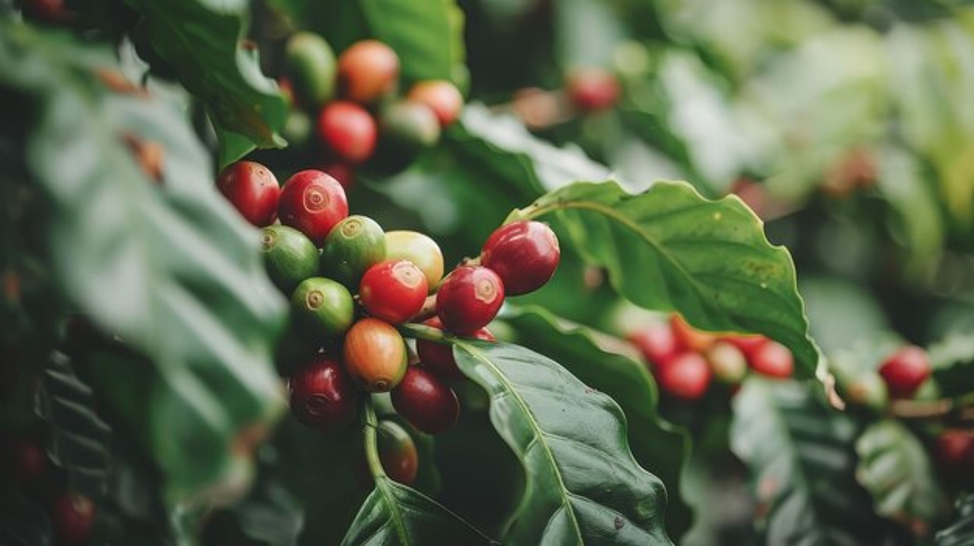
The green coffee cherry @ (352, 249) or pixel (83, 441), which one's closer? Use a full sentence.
Between pixel (83, 441) and the green coffee cherry @ (352, 249), the one more in the foreground is the green coffee cherry @ (352, 249).
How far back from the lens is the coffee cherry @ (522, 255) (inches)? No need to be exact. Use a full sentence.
The coffee cherry @ (522, 255) appears at a camera distance of 9 inches.
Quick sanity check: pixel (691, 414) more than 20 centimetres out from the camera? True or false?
True
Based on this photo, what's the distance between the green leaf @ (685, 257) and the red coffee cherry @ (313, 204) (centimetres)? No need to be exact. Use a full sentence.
The vector from the green leaf @ (685, 257) to the red coffee cherry @ (313, 204) has a length of 8 centimetres.
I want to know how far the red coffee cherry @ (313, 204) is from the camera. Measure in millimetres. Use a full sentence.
From the viewpoint of this photo, the red coffee cherry @ (313, 204) is 222 millimetres away.
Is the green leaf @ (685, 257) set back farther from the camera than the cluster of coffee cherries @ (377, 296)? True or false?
True
